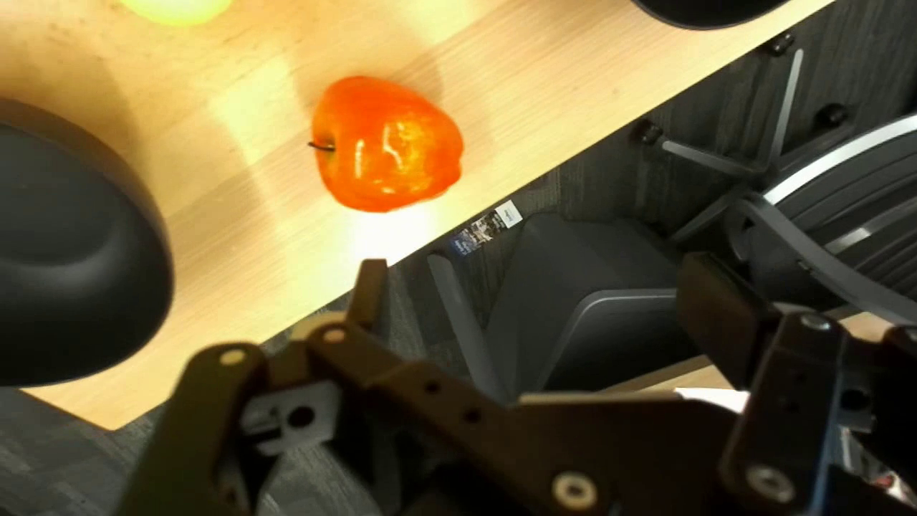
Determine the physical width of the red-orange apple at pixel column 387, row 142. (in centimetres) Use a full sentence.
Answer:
A grasp on the red-orange apple at pixel column 387, row 142 requires a jaw opening of about 8.2cm.
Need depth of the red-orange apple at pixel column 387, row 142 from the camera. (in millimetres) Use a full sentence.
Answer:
Along the camera's viewing axis, the red-orange apple at pixel column 387, row 142 is 265mm out.
